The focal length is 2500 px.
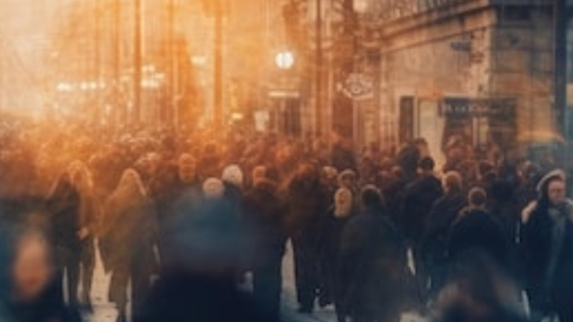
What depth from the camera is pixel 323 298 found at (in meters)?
29.6

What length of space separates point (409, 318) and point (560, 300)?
32.7 ft

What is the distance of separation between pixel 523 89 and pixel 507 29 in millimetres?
1370

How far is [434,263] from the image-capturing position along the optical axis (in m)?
25.3

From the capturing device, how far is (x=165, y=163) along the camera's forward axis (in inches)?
1267

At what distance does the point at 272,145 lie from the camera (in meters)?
45.6

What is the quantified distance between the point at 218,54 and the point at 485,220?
59.1m

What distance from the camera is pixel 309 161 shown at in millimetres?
30838

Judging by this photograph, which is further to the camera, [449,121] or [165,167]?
[449,121]

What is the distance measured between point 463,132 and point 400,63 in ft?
73.5

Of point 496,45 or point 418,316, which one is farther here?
point 496,45

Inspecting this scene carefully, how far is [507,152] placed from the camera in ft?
147

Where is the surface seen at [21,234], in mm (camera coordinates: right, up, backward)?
(-1186, -327, -11151)

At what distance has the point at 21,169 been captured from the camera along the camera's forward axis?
2352cm

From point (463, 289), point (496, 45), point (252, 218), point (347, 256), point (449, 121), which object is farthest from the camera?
point (496, 45)

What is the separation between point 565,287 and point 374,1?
56.1 m

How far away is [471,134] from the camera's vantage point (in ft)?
165

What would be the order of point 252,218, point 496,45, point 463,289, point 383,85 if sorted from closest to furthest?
point 463,289 → point 252,218 → point 496,45 → point 383,85

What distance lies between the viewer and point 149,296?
784 cm

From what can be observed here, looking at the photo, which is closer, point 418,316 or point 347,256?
point 347,256

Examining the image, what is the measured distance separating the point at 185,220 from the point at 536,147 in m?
35.7

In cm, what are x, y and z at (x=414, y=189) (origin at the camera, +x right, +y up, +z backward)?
(142, -32, -2796)

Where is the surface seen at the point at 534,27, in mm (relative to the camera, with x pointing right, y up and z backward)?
(5407, 2910, -55255)
